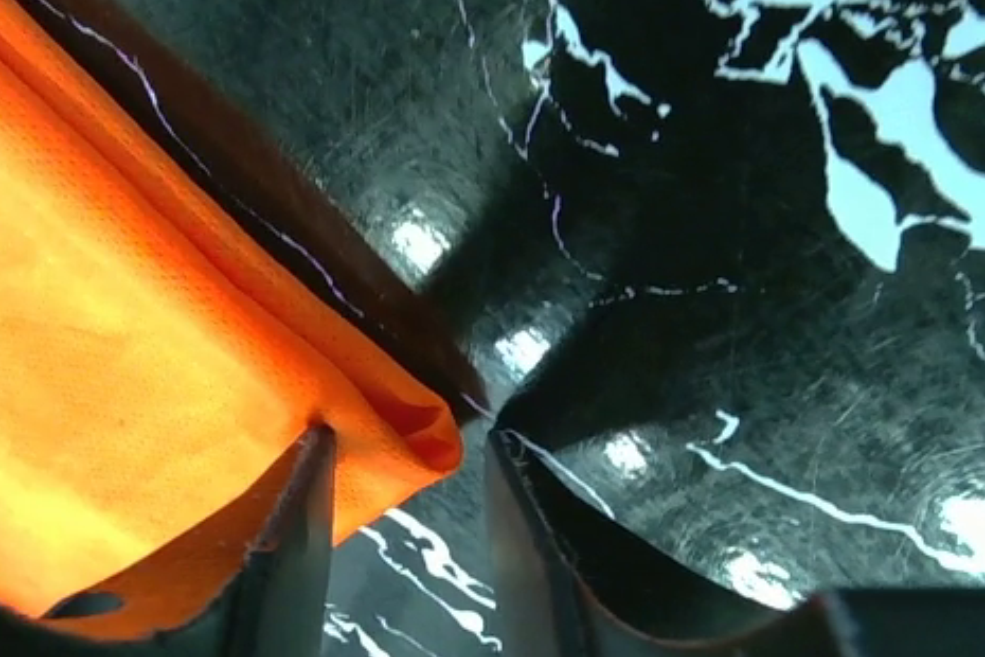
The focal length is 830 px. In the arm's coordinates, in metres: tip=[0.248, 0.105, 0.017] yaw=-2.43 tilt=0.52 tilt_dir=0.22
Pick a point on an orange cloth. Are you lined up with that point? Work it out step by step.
Orange cloth: pixel (24, 350)
Going straight down, the gripper lands at: (407, 451)
Error right in the picture ~ -0.087 m
Error up in the picture ~ 0.001 m
Picture right, in the arm's axes = (cos(yaw), sin(yaw)) = (cos(-2.43), sin(-2.43)) = (-0.757, -0.653)
Picture up, in the arm's axes = (-sin(yaw), cos(yaw)) = (0.653, -0.757)
Move = error right * picture right + error up * picture up = -0.087 * (-0.757, -0.653) + 0.001 * (0.653, -0.757) = (0.067, 0.056) m
Target = tip + move = (0.248, 0.105) + (0.067, 0.056) = (0.315, 0.161) m
Length of the move = sqrt(0.067**2 + 0.056**2) = 0.087 m
Lined up (within 0.02 m)? 0.087 >= 0.02, so no
